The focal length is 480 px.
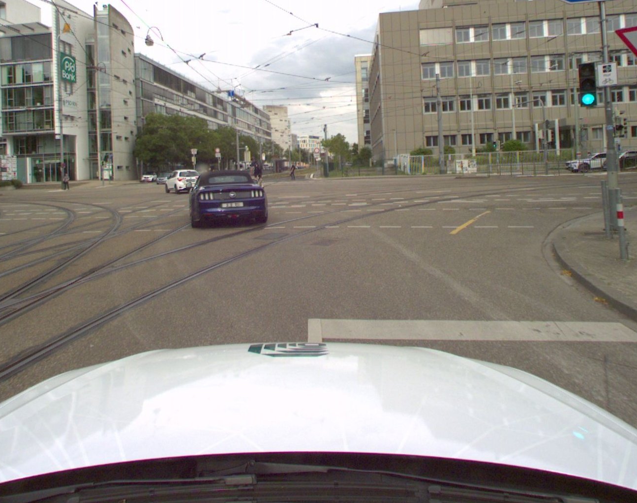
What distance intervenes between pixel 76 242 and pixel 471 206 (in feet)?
35.1

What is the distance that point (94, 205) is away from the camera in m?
19.7

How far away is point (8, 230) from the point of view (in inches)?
468

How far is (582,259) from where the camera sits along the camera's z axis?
6.99m

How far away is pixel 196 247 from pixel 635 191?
16.4 m

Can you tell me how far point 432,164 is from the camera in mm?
52642

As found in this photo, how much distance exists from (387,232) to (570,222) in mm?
4214

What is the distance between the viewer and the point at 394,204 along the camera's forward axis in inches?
604

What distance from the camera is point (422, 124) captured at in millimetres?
64067

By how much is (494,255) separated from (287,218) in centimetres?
617

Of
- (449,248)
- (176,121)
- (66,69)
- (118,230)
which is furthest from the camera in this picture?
(176,121)

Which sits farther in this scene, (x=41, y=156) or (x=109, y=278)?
(x=41, y=156)

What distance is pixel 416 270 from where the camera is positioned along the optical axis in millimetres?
6794

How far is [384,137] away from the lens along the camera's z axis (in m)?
65.4

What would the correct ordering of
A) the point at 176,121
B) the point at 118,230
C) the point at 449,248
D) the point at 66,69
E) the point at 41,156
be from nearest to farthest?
the point at 449,248 < the point at 118,230 < the point at 66,69 < the point at 41,156 < the point at 176,121

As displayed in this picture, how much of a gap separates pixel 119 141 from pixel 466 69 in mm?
49424

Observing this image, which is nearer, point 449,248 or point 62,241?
point 449,248

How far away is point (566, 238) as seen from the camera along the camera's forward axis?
8.74 meters

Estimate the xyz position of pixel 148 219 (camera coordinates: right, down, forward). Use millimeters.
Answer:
(-5037, -931, 13752)

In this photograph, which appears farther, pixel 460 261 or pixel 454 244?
pixel 454 244

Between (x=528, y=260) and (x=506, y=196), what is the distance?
10.5 m

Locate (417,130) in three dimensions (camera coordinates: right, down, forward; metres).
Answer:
(13.39, -16.30, 64.24)

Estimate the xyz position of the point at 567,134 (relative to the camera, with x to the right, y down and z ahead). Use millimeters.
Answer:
(32370, -15339, 63510)
